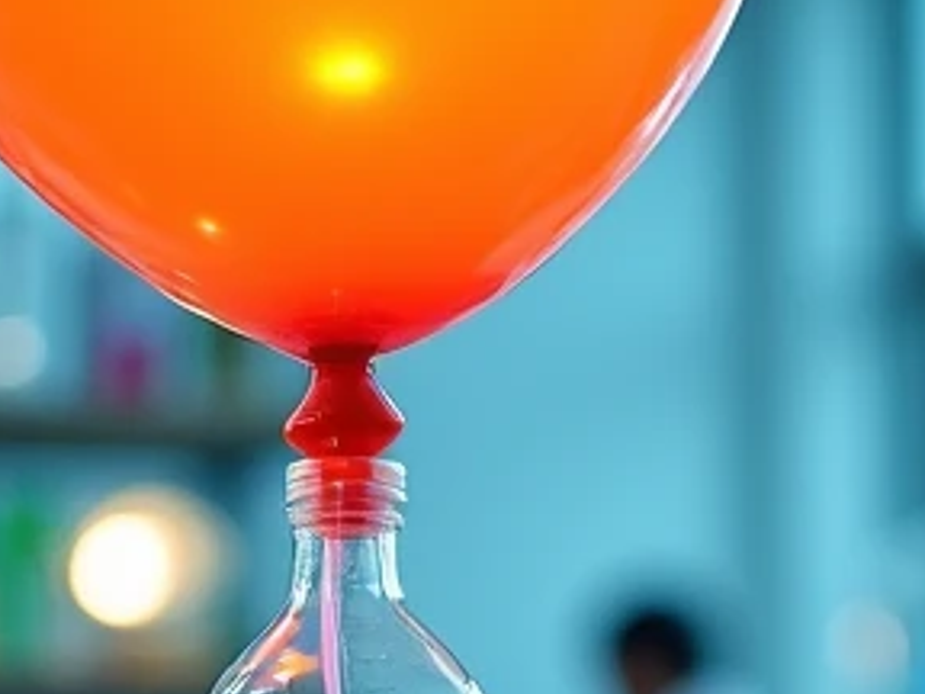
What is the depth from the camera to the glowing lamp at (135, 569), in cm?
594.9
